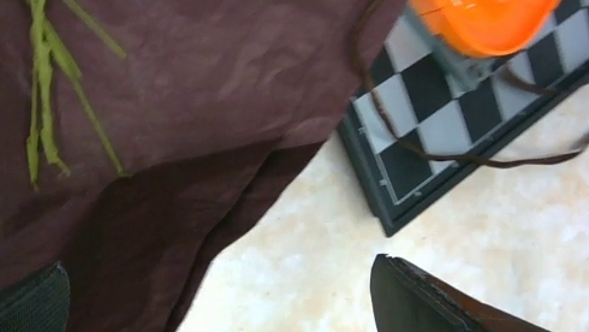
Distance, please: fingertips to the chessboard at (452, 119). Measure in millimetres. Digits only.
245
